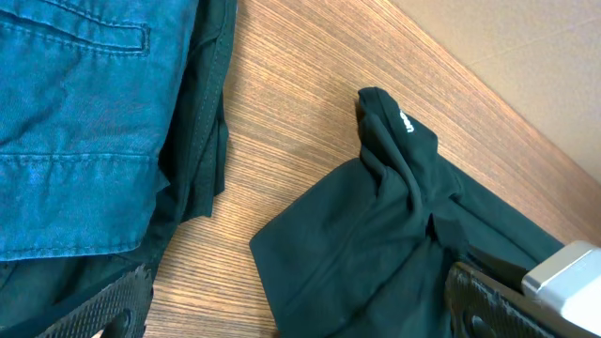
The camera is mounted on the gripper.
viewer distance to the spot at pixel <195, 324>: 22.1 cm
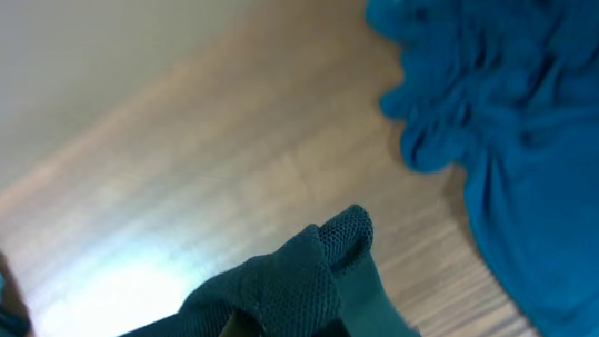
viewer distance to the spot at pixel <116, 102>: 69.0 cm
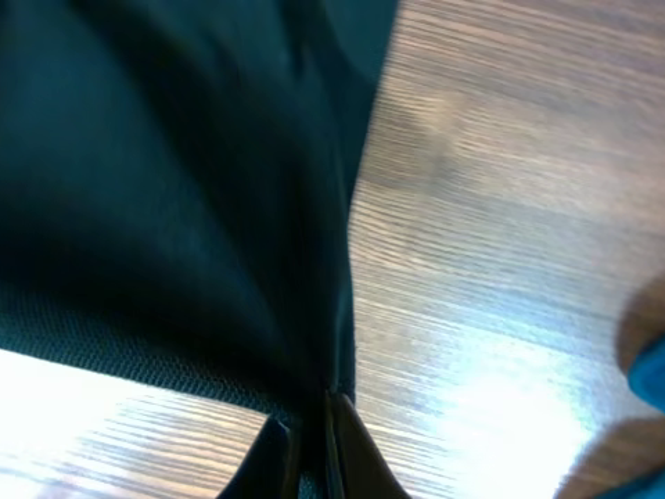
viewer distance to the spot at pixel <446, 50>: 22.5 cm
